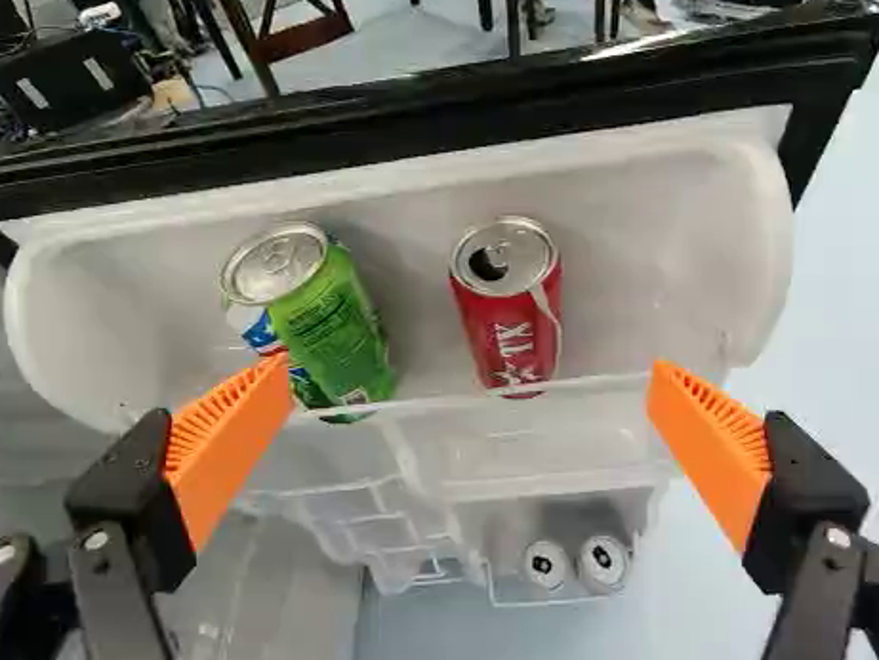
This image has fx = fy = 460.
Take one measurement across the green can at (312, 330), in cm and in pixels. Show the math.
True size ≈ 10.1 cm
Endpoints: (271, 235), (345, 404)
Size in pixels = √((345 − 271)² + (404 − 235)²) = 184 px
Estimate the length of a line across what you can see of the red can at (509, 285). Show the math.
True size ≈ 9.3 cm
Endpoints: (490, 224), (540, 382)
Size in pixels = √((540 − 490)² + (382 − 224)²) = 166 px
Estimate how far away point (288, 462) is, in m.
0.359
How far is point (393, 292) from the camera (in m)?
0.281
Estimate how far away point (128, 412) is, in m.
0.266
